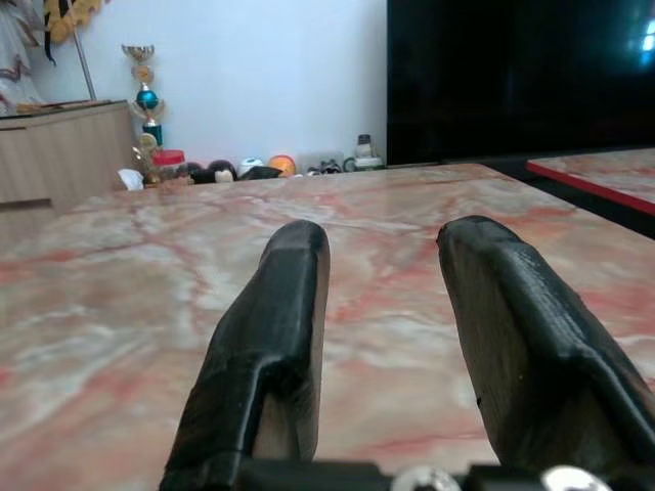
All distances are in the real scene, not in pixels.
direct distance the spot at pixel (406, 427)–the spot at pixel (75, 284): 43.2 centimetres.
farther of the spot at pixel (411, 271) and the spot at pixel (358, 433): The spot at pixel (411, 271).
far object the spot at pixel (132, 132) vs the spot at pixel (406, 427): The spot at pixel (132, 132).
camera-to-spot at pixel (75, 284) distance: 49.6 centimetres.
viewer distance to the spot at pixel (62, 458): 26.0 centimetres.
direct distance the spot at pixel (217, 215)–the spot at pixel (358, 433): 54.5 centimetres.
